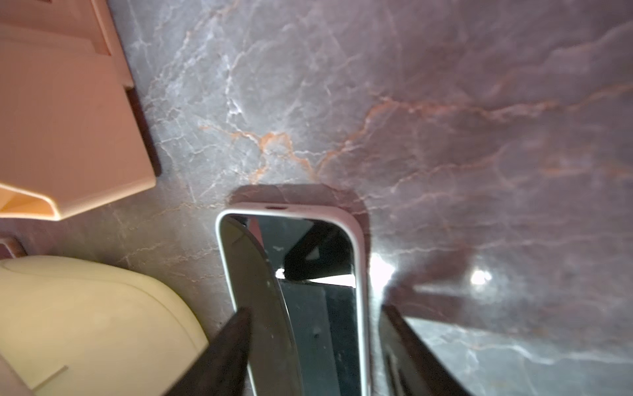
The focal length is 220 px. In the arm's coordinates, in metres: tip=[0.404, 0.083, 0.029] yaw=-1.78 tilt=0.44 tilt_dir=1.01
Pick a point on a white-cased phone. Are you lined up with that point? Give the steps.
White-cased phone: at (300, 247)
Going straight down, the gripper lands at: (323, 302)
Offset right in the image ≈ -0.010 m
Offset up in the image ≈ 0.027 m
Image right, in the arm's axes = (cos(yaw), sin(yaw)) = (cos(-1.78), sin(-1.78)) = (-0.208, -0.978)
Image up, in the arm's axes = (-sin(yaw), cos(yaw)) = (0.978, -0.208)
Move = offset right · image right + offset up · image up = -0.010 · (-0.208, -0.978) + 0.027 · (0.978, -0.208) = (0.028, 0.004) m
New position = tip + move = (0.404, 0.083) + (0.028, 0.004) = (0.432, 0.087) m
Distance to move = √(0.028² + 0.004²) = 0.028 m
Lined up (within 0.02 m)? 0.028 ≥ 0.02, so no
